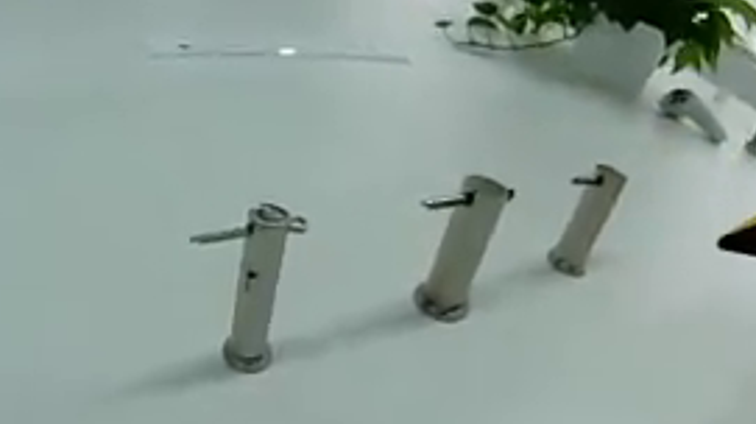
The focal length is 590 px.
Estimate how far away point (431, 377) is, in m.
0.24
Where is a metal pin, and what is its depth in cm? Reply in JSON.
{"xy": [603, 188], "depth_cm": 31.9}
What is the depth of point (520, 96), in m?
0.65
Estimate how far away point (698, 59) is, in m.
0.89
